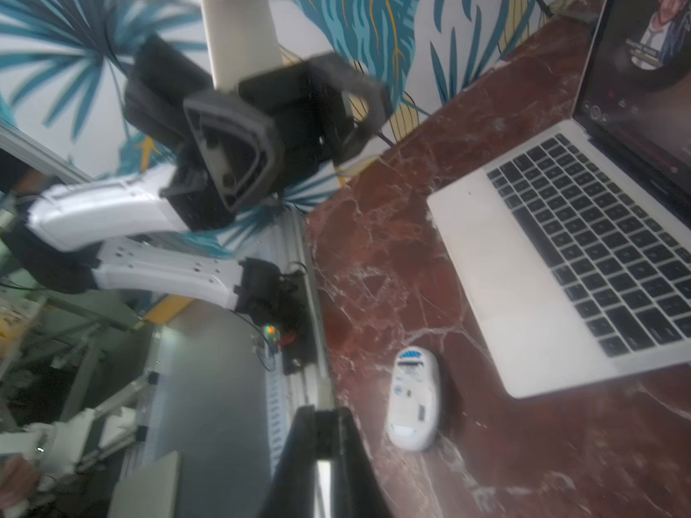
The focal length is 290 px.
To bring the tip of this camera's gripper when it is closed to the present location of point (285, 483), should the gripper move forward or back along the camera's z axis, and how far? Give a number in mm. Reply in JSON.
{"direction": "back", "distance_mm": 32}

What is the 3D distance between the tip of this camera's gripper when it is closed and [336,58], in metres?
0.179

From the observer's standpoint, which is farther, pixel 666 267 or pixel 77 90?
pixel 77 90

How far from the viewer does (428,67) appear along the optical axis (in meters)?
0.621

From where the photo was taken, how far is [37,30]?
1.386 feet

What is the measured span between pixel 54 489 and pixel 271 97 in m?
1.123

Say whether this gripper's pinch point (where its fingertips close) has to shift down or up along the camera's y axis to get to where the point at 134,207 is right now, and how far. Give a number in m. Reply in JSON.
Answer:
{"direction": "up", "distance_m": 0.101}

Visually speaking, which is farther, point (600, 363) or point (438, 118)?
point (438, 118)

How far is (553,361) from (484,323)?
7.4 centimetres

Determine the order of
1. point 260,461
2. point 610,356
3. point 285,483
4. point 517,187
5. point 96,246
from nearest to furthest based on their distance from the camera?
1. point 285,483
2. point 610,356
3. point 96,246
4. point 517,187
5. point 260,461

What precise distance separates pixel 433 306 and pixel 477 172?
217 mm

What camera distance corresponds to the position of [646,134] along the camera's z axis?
33.4 cm

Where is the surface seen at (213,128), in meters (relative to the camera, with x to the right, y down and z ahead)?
(-0.076, -0.069, 0.159)

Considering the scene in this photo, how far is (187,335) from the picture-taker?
0.777m

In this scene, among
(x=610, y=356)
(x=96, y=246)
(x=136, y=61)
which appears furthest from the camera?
(x=96, y=246)

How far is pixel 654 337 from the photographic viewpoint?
0.290m

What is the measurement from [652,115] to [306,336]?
50.7 cm

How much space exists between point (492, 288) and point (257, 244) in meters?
0.592

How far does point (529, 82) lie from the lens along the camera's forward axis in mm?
519

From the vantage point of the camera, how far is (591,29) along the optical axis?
497 millimetres

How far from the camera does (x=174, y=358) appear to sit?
761mm

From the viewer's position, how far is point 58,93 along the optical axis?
483mm

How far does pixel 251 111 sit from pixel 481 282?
0.361 metres

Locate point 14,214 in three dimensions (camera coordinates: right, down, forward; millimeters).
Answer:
(-387, -48, 306)

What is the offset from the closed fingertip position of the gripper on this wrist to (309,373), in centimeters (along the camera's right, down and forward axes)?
(-5.6, 13.1, 39.5)

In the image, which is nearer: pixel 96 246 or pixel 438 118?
pixel 96 246

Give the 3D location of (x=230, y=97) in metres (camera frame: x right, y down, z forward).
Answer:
(-0.059, -0.077, 0.144)
